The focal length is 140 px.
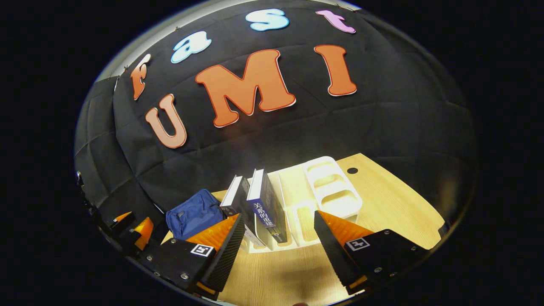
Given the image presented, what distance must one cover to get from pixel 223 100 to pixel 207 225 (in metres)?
0.60

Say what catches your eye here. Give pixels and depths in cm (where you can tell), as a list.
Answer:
- wooden table (391, 204)
- rack (331, 191): 33.7 cm
- schoolbag (193, 212): 51.8 cm

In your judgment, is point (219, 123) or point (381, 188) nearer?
point (381, 188)

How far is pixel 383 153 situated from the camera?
0.65 metres

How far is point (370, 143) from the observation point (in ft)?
2.18

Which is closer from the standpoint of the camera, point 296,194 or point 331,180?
point 331,180

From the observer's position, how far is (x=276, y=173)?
0.48 m

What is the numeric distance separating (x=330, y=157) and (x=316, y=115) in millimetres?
262

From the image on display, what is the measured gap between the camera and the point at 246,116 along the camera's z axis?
1.878 ft

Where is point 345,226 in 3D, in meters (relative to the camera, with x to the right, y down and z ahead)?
(0.065, 0.070, 0.094)

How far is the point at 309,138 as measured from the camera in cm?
64.4

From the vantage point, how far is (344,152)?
27.41 inches

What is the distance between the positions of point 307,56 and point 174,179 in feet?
3.37

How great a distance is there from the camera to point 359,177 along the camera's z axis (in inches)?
20.88

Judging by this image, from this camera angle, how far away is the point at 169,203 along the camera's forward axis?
27.76 inches

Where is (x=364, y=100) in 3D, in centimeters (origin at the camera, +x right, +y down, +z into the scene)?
(47.7, -33.1, 52.7)

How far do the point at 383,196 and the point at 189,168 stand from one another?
95.5cm

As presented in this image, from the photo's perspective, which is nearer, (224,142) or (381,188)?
(381,188)
